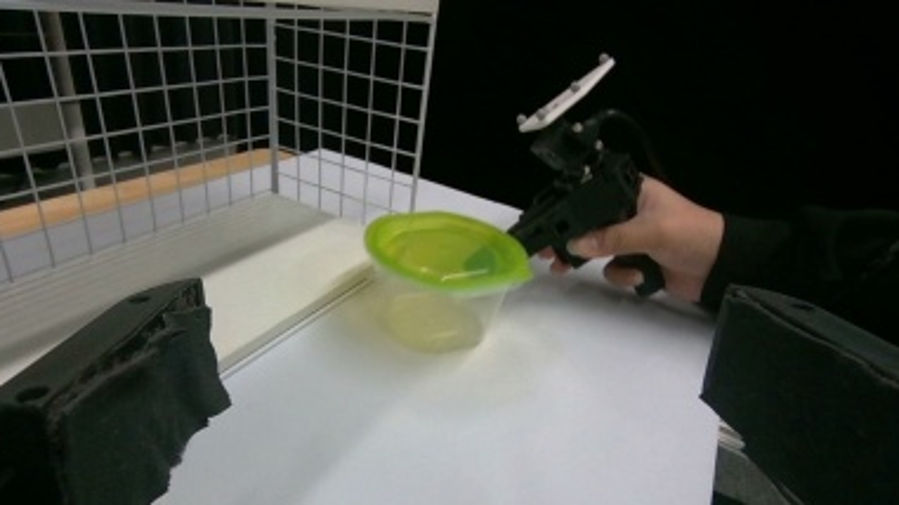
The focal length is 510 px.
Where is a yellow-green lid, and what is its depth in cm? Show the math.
Position in the image: (440, 248)
Endpoints: (369, 252), (525, 252)
Size in the image = 525 - 369 = 156 px
Actual size ~ 10.7 cm
Depth = focal length * actual size / size in the image = 510 * 10.7 / 156 = 35.0 cm
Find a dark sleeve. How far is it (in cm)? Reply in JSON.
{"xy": [829, 256], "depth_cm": 32.4}
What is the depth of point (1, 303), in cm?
30.4
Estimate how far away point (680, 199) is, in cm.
36.9
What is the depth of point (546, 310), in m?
0.397
